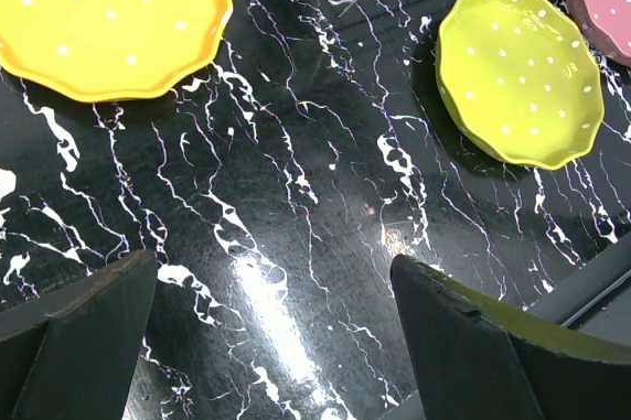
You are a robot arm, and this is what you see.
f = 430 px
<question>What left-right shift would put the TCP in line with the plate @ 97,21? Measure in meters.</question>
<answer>Looks like 0.139m left.</answer>
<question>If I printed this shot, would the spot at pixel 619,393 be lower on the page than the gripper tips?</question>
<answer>Yes.</answer>
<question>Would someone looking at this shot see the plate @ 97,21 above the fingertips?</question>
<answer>Yes.</answer>
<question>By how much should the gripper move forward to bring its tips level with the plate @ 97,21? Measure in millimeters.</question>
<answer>239mm ahead.</answer>
